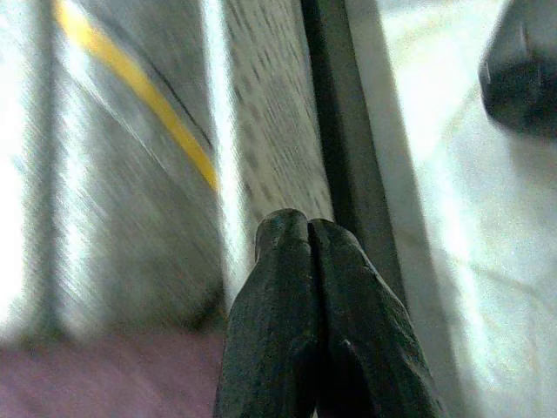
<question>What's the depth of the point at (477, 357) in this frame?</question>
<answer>0.439 metres</answer>
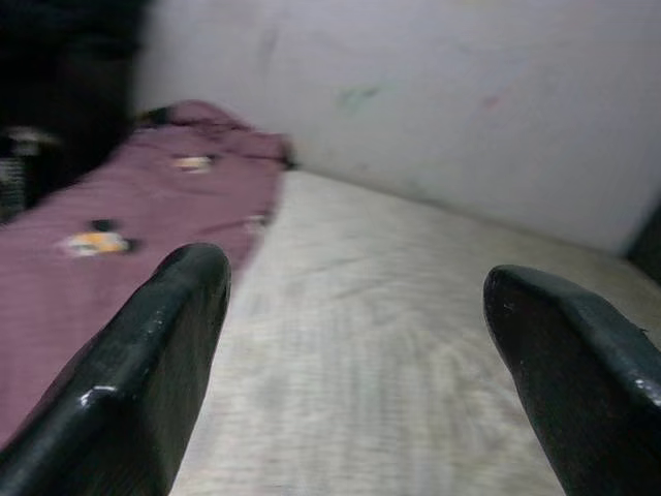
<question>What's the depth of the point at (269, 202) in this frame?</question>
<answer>1.074 metres</answer>
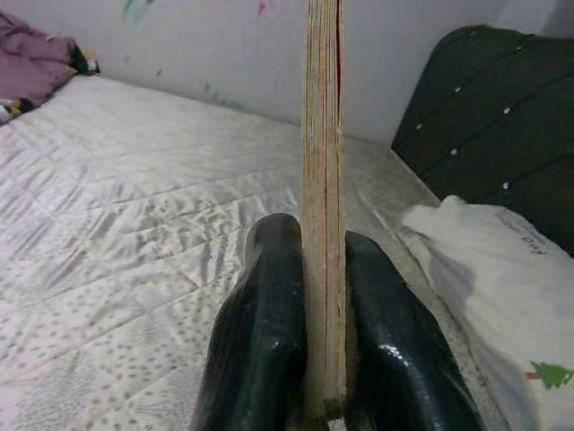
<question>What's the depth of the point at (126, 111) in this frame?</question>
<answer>1.169 metres</answer>
